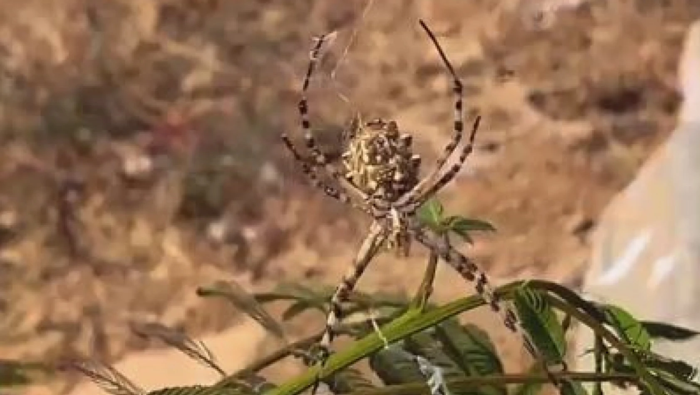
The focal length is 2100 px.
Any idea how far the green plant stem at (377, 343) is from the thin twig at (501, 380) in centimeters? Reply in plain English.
A string stretched from the green plant stem at (377, 343) to the thin twig at (501, 380) would measure 2.2 centimeters.
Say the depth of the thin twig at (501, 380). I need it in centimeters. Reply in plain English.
The camera depth at the thin twig at (501, 380) is 35.0 centimeters.
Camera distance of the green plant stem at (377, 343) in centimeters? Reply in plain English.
The distance from the camera to the green plant stem at (377, 343) is 34.7 centimeters.
